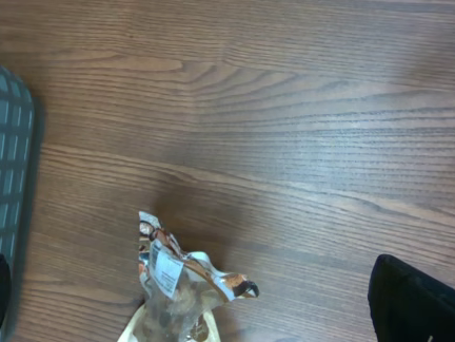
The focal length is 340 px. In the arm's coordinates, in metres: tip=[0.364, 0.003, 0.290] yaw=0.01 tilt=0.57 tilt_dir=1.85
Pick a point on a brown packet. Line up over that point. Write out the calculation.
Brown packet: pixel (186, 287)
Going straight down, the gripper lands at: (226, 206)
Gap right in the image ≈ -0.032 m
Gap up in the image ≈ -0.068 m
Image right, in the arm's axes = (cos(yaw), sin(yaw)) = (cos(0.01), sin(0.01)) = (1.000, 0.010)
Image up, in the arm's axes = (-sin(yaw), cos(yaw)) = (-0.010, 1.000)
Move = gap right * image right + gap up * image up = -0.032 * (1.000, 0.010) + (-0.068) * (-0.010, 1.000) = (-0.031, -0.068) m
New position = tip + move = (0.364, 0.003) + (-0.031, -0.068) = (0.333, -0.065) m
Length of the move = sqrt((-0.031)^2 + (-0.068)^2) = 0.075 m
Lined up before the move (within 0.02 m)? 0.075 >= 0.02, so no
